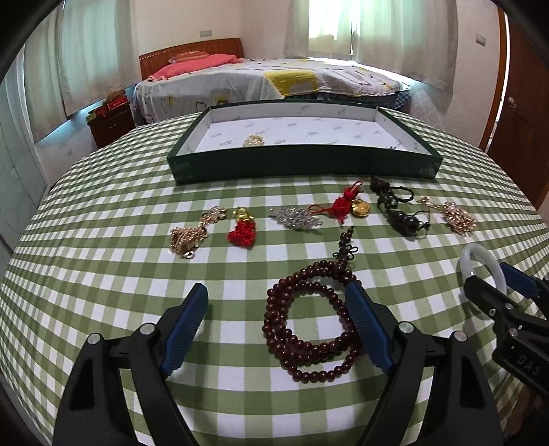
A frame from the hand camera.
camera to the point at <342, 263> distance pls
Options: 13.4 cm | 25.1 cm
13.4 cm
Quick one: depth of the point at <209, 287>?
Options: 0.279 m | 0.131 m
0.131 m
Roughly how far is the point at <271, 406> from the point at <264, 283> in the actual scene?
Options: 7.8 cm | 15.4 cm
7.8 cm
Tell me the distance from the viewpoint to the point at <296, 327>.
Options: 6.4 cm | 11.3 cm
11.3 cm
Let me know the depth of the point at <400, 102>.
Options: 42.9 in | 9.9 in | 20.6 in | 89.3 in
42.9 in
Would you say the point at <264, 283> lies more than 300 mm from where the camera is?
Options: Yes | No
No
